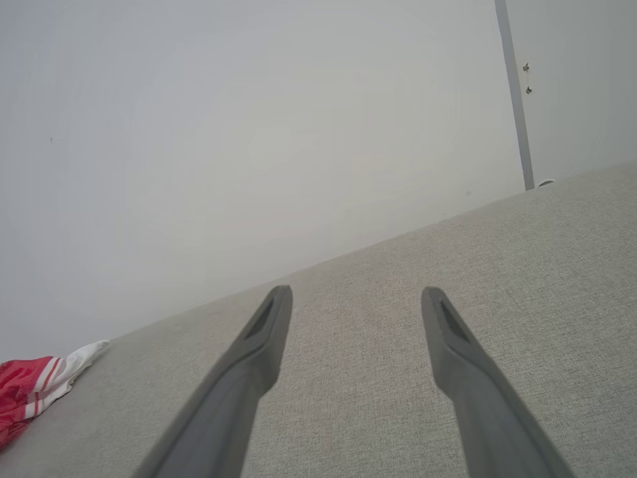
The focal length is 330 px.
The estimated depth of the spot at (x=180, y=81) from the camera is 54.4cm.
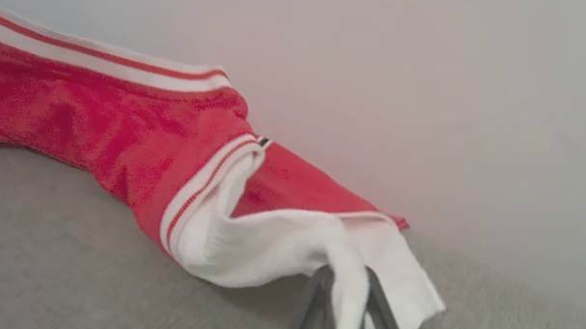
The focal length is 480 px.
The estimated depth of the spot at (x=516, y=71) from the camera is 31.6cm.
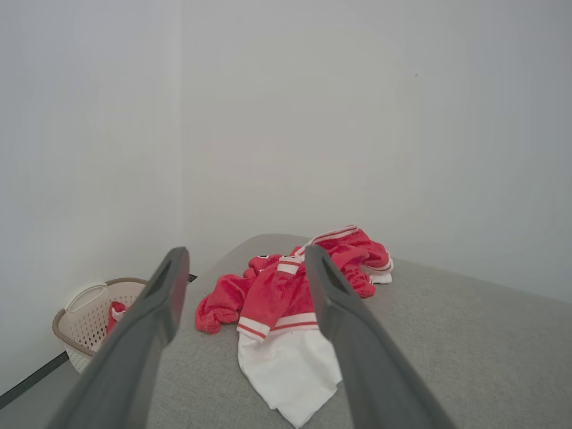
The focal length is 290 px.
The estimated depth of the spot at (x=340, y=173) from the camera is 69.7cm.
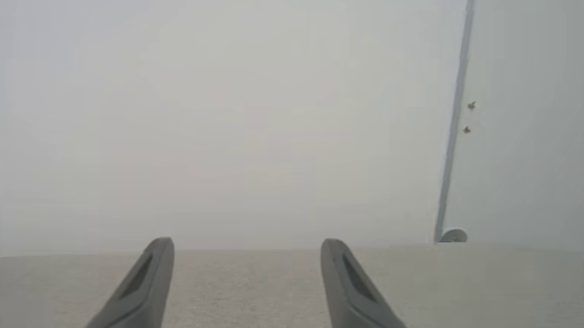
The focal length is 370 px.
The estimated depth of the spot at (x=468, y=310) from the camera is 33.9cm.
